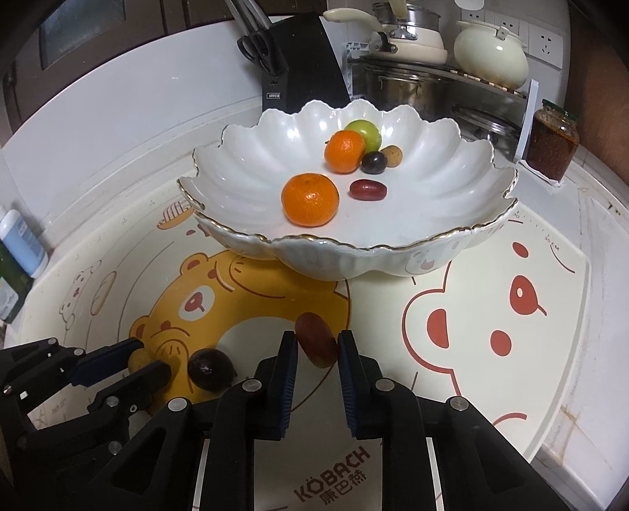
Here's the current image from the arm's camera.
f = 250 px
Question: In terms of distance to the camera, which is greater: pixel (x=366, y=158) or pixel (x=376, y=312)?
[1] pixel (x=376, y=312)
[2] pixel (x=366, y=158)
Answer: 2

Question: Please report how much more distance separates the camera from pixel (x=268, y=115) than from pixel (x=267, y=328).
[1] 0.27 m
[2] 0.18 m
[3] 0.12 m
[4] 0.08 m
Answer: 3

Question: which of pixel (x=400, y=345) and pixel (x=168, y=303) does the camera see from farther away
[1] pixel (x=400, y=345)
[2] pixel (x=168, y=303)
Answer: 2

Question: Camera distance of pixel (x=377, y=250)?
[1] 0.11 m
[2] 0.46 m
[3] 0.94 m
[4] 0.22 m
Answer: 1

